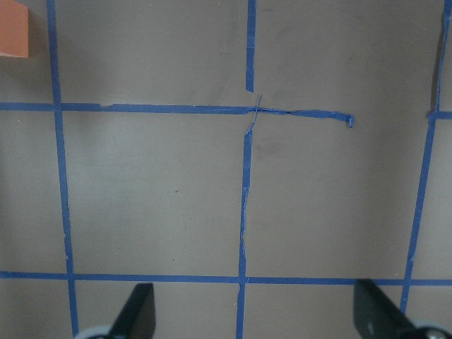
**Question:** How far is the orange block laterally from where the fingertips are?
**Answer:** Left by 0.256 metres.

**Question:** From the camera, how far is the orange block?
**Answer:** 0.367 metres.

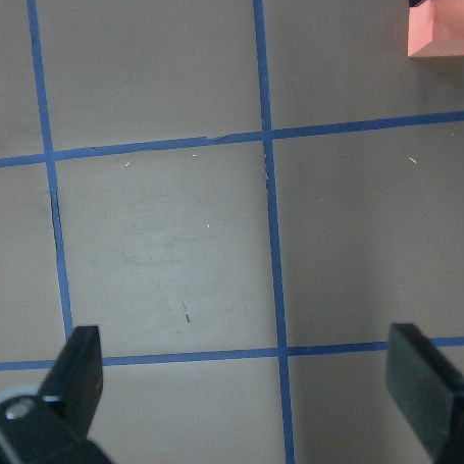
**Question:** How far is the orange block laterally from where the fingertips are?
**Answer:** Right by 0.202 metres.

**Question:** From the camera, how far is the orange block?
**Answer:** 0.419 metres.

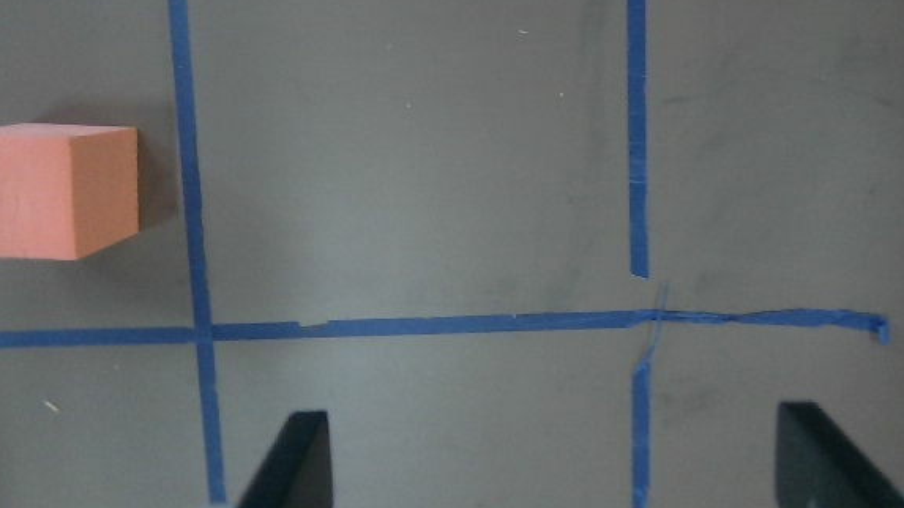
**Question:** How far is the orange block laterally from where the fingertips are?
**Answer:** Left by 0.215 metres.

**Question:** From the camera, how far is the orange block?
**Answer:** 0.339 metres.

